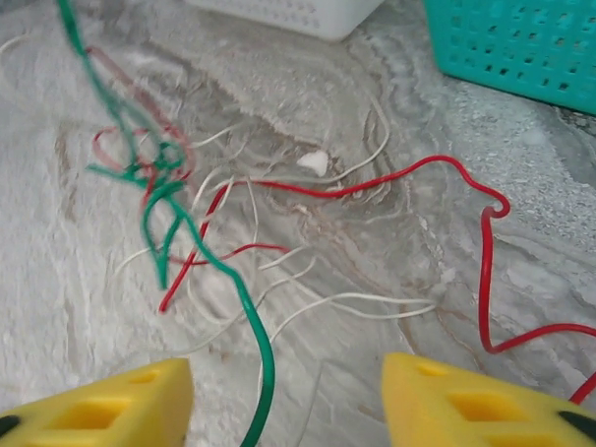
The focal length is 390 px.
How far should the end effector advance along its axis to be level with the white basket at <327, 16>? In inches, please. A rough figure will do.

About 10 inches.

The teal basket at <524, 43>: how far in front of the fingers, along the direction the hand points? In inches, please. A rough figure will do.

About 6 inches.

How do I reposition the tool tip sideways and up or down so it's aimed at the white basket at <327, 16>? In inches, please. A rough figure will do.

Right: 1 inch and up: 4 inches.

Relative to the gripper's current aim, how far over and up or down is the teal basket at <524, 43>? In inches, please. A rough figure will do.

Right: 5 inches and up: 3 inches.

